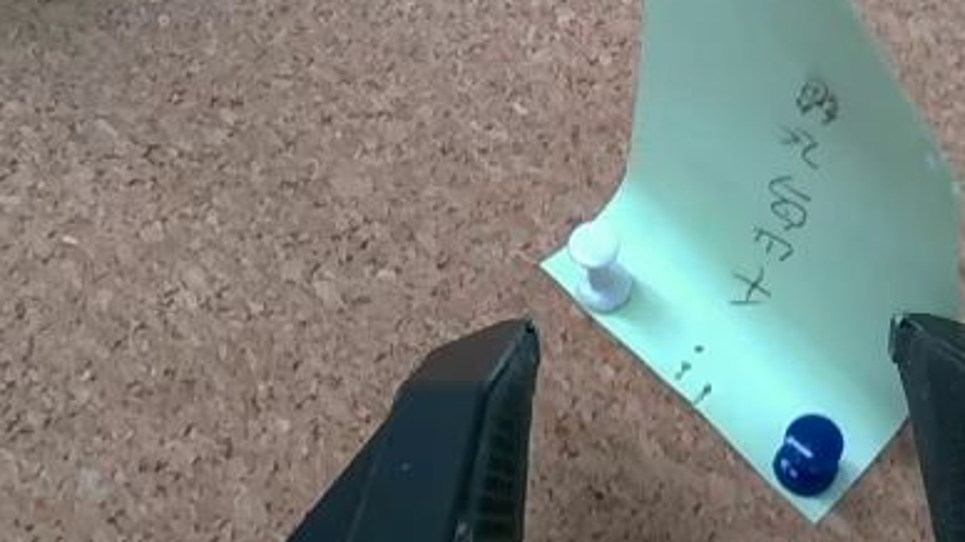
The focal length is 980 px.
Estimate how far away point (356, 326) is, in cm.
13.2
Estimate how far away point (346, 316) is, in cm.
13.2
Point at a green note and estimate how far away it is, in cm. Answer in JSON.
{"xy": [784, 212], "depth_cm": 11.5}
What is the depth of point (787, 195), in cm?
11.2
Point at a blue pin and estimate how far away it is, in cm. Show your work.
Location: (812, 448)
Edges: (793, 493), (827, 418)
Size in the image = sqrt((827 - 793)^2 + (493 - 418)^2) = 82 px
Physical size ≈ 1.0 cm
Distance = focal length * physical size / size in the image = 980 * 1.0 / 82 = 12.0 cm
